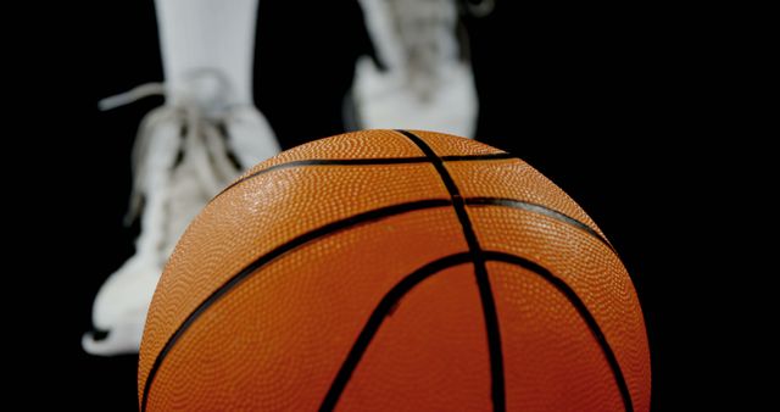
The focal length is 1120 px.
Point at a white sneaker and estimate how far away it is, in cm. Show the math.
Position in the image: (172, 199)
Edge pixels: (96, 352), (216, 106)
Span in the image = √((216 − 96)² + (352 − 106)²) = 274 px
Real span ≈ 20.0 cm
Depth = focal length × real span ÷ span in the image = 1120 × 20.0 ÷ 274 = 81.8 cm
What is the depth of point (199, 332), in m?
0.553
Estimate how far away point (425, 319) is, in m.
0.532
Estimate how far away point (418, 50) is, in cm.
103.0
